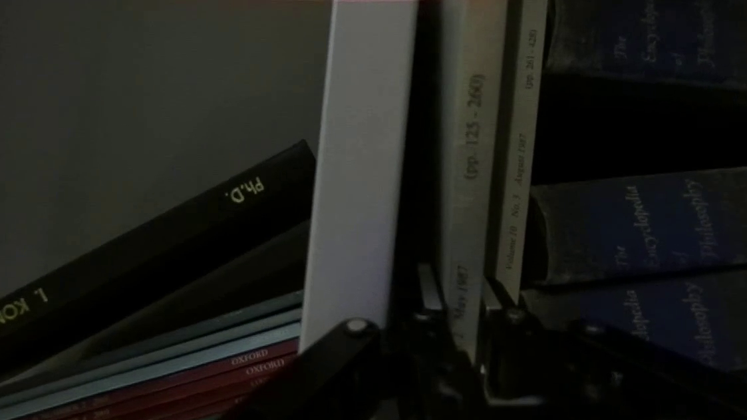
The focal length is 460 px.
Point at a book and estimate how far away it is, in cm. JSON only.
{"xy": [694, 220], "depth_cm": 20.7}
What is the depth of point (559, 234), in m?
0.20
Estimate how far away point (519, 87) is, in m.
0.17
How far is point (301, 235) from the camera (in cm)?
42.0
